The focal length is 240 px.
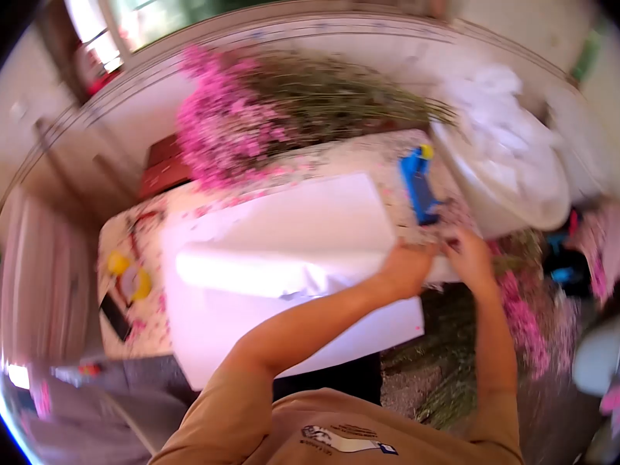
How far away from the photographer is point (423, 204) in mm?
559

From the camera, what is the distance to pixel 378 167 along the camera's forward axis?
648 mm

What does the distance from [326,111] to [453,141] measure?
1.416 feet

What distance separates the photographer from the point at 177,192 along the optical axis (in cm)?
64.1

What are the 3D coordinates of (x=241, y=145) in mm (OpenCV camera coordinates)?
(-178, -226, 573)

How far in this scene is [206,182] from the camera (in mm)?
619

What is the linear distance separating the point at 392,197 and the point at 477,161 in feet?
1.169

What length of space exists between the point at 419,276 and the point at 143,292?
679 millimetres

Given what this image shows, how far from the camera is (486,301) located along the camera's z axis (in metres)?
0.304

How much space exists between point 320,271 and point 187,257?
0.356 metres

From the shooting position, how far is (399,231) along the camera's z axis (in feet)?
1.872

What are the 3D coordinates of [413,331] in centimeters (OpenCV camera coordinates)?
(23.7, 22.8, 47.8)

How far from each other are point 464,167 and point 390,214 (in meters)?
0.325

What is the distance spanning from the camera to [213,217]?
1.909ft

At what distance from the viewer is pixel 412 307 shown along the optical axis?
48.0 cm

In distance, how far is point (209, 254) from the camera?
1.751 feet

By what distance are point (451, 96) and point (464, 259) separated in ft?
2.893

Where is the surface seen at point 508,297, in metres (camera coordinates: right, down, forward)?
(1.004, 0.323, 0.867)
